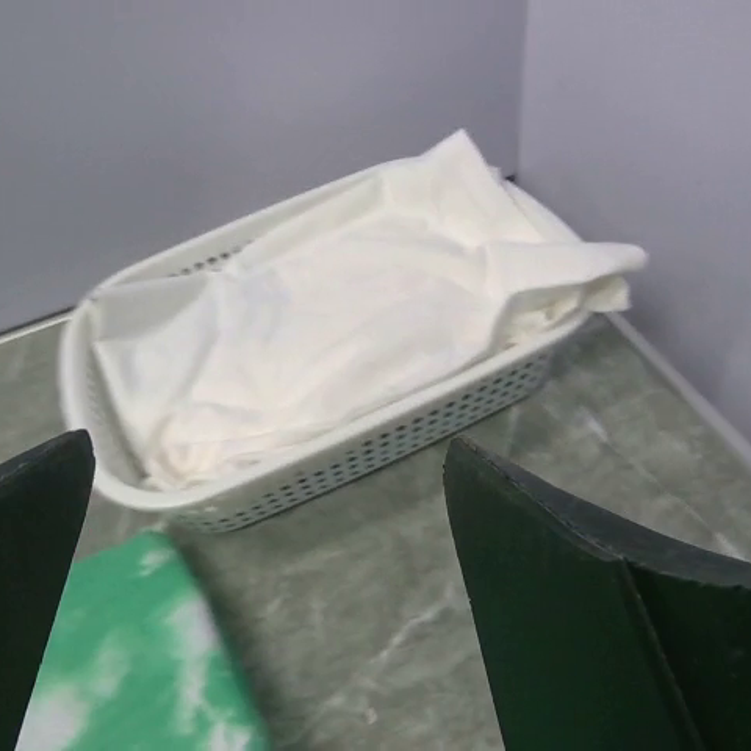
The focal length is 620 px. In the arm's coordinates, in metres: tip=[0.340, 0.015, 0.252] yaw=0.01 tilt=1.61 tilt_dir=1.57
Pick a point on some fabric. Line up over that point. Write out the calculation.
Fabric: at (418, 273)
Going straight down, the gripper lands at: (391, 711)
Offset right in the picture ≈ 0.056 m
Offset up in the picture ≈ 0.256 m
Picture right, in the arm's axes = (cos(yaw), sin(yaw)) = (cos(0.01), sin(0.01)) = (1.000, 0.010)
Picture up, in the arm's axes = (-sin(yaw), cos(yaw)) = (-0.010, 1.000)
Move = offset right × picture right + offset up × picture up = 0.056 × (1.000, 0.010) + 0.256 × (-0.010, 1.000) = (0.053, 0.257) m
Target = tip + move = (0.340, 0.015) + (0.053, 0.257) = (0.393, 0.272) m
Distance to move = √(0.053² + 0.257²) = 0.262 m
Already lined up (within 0.02 m)? 0.262 ≥ 0.02, so no
